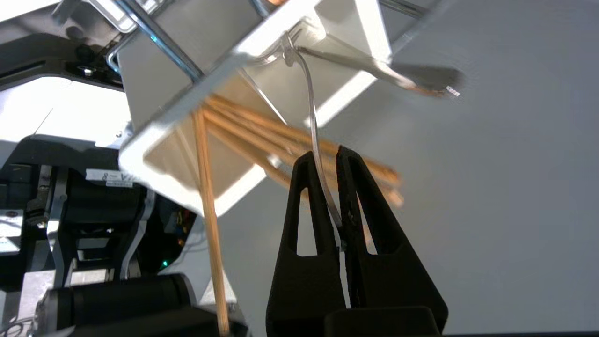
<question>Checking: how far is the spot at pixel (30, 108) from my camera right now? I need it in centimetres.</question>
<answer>about 39.5 cm</answer>
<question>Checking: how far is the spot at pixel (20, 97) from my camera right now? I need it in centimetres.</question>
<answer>about 38.3 cm</answer>
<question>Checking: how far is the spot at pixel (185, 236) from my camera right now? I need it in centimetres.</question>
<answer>about 69.0 cm</answer>
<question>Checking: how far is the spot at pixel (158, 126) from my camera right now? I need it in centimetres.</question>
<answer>about 16.3 cm</answer>
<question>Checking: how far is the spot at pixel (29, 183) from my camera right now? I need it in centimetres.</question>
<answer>about 48.9 cm</answer>
